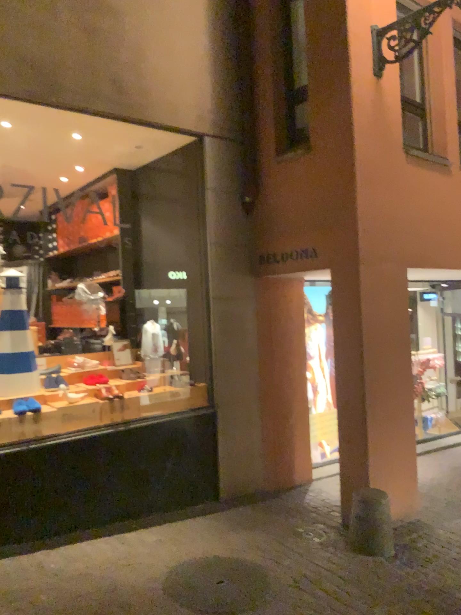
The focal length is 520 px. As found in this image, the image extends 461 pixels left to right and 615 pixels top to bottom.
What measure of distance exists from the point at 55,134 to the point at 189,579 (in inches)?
142

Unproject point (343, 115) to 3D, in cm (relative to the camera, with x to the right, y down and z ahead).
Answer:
(91, -149, 415)

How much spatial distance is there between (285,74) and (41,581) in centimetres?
434

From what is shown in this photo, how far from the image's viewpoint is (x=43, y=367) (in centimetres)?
444

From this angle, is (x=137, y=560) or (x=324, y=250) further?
(x=324, y=250)

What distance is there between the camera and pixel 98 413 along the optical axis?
13.5 ft

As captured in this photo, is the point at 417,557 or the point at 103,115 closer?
the point at 417,557

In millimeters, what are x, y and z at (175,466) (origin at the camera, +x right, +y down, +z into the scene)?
(-475, 1448, 4531)

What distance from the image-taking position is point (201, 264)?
4742 millimetres

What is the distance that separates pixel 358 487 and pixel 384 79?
3.46 m

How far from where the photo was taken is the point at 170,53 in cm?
454

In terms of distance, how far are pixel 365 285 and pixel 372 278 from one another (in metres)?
0.09

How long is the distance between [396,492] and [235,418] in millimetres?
1532

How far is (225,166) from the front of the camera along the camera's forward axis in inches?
195

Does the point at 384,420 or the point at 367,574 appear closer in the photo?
the point at 367,574

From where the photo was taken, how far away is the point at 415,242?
450 centimetres

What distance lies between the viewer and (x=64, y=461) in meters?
3.90

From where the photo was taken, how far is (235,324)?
491 cm

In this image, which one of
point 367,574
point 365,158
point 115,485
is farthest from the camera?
point 365,158

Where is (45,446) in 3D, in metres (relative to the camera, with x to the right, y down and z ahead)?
(-1.36, 1.08, 3.81)

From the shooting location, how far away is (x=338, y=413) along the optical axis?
424 centimetres

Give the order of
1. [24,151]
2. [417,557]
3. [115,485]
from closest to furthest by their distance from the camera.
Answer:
[417,557] < [115,485] < [24,151]

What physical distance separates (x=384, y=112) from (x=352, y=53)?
1.94ft
